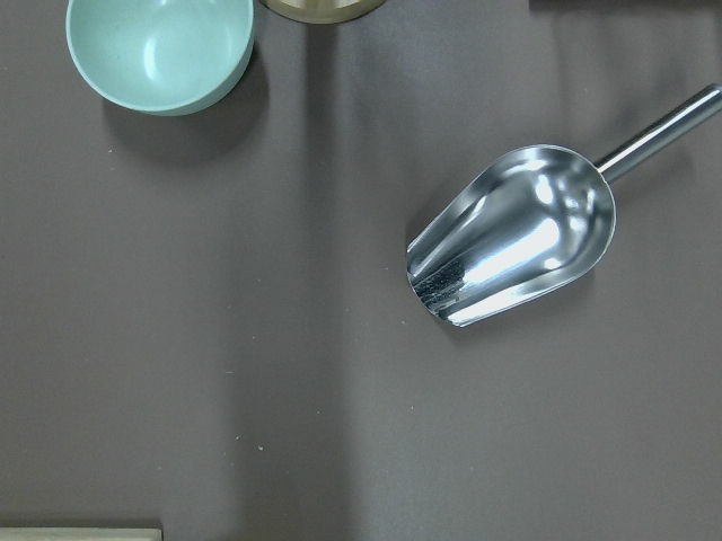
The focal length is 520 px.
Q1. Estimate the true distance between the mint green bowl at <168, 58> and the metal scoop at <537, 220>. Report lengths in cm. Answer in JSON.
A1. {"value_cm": 31.2}

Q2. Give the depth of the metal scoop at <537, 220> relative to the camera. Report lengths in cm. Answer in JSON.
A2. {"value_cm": 36.9}

